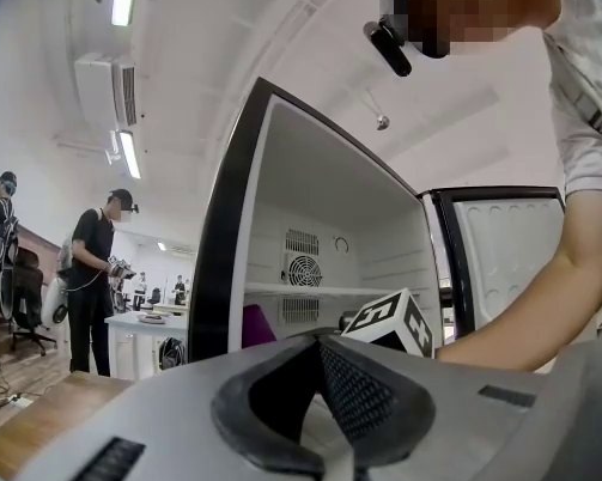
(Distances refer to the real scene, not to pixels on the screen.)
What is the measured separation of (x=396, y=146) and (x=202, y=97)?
3259mm

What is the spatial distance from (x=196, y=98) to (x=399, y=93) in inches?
115.28

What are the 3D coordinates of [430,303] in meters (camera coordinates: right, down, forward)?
(0.259, 0.127, 0.301)

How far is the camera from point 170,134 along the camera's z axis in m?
2.629

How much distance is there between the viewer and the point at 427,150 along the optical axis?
264.1cm

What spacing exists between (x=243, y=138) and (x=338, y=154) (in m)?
0.159

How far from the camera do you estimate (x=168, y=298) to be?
3797mm

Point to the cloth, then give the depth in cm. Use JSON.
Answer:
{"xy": [257, 327], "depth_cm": 20.7}

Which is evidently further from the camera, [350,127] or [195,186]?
[195,186]

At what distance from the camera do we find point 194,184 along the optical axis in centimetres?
398.7

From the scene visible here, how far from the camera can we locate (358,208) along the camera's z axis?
391mm

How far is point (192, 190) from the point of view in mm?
4199

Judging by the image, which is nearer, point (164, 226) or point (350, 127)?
point (350, 127)

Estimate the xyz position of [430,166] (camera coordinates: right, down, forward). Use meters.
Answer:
(2.522, -1.477, 2.920)

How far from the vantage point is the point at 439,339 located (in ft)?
0.878

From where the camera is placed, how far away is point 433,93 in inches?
70.26

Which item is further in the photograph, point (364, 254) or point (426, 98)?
point (426, 98)

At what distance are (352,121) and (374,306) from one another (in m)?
3.127
